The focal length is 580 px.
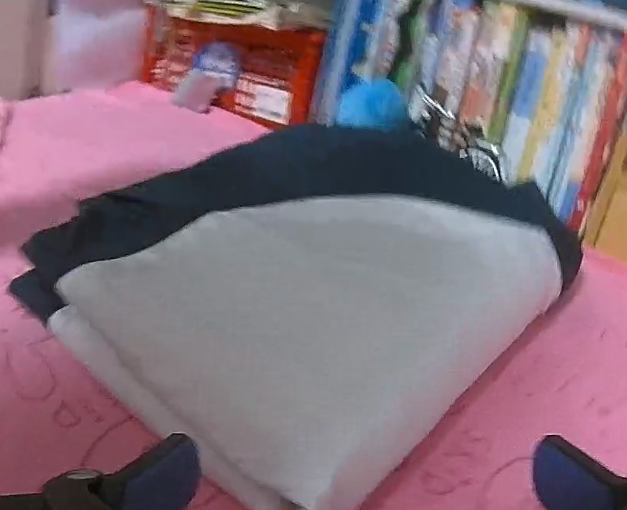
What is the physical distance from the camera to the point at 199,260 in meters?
0.291

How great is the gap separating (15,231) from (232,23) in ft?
1.245

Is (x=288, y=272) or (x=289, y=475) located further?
(x=288, y=272)

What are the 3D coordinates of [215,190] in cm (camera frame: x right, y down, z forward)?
(-6.0, -3.9, 35.2)

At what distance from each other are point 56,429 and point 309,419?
0.115m

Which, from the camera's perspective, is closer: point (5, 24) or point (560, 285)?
point (560, 285)

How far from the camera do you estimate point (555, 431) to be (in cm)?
28.1

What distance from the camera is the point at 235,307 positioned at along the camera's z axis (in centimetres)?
26.5

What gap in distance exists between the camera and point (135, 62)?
2.896ft

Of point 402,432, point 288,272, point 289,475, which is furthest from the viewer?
point 288,272

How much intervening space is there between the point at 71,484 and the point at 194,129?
0.642 metres

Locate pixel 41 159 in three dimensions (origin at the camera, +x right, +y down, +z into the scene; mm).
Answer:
(-269, -98, 531)

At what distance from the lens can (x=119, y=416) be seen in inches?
9.69

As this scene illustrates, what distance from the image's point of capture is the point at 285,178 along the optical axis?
368mm

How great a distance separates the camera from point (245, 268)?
0.288 metres

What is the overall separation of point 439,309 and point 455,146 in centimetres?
39.2

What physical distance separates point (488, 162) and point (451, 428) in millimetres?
395

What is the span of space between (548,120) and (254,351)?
46.7cm

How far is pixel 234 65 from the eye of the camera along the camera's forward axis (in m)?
0.764

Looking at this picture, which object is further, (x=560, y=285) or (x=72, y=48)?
(x=72, y=48)

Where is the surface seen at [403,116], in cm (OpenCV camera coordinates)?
(9.6, -15.2, 62.7)

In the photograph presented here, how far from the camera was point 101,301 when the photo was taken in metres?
0.264

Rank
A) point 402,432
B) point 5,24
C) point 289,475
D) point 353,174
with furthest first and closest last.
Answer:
point 5,24
point 353,174
point 402,432
point 289,475
